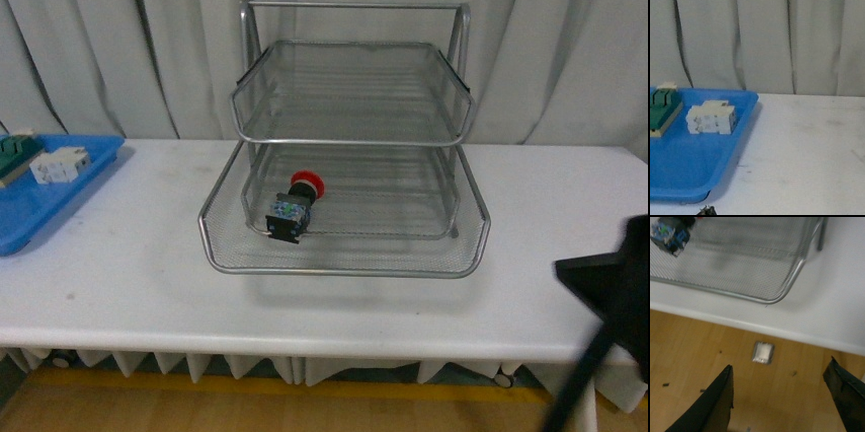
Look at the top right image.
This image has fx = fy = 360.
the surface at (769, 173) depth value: 54cm
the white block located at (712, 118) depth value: 64cm
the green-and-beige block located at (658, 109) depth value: 69cm
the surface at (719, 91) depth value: 75cm
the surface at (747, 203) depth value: 49cm
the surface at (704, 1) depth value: 71cm
